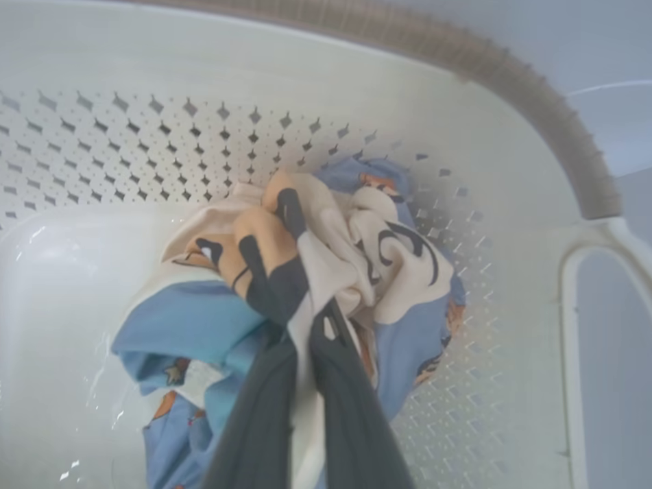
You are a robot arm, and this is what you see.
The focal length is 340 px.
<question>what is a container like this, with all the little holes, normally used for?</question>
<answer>holding laundry</answer>
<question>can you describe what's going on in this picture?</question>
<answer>a dark two-fingered gripper is reaching down into a white container with lots of small holes in its side. there's a crumpled pile of printed fabric inside, mostly blue and cream with some orange and black. the rest of the container looks empty.</answer>
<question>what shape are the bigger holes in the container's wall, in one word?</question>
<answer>diamond</answer>
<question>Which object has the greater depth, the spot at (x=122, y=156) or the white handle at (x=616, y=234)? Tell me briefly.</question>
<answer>The spot at (x=122, y=156), by depth.</answer>
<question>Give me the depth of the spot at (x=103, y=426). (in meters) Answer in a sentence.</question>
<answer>The depth is 0.195 m.</answer>
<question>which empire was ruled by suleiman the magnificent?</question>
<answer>the ottoman empire</answer>
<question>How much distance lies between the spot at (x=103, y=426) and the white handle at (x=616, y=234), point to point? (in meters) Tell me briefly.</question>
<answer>~0.268 m</answer>
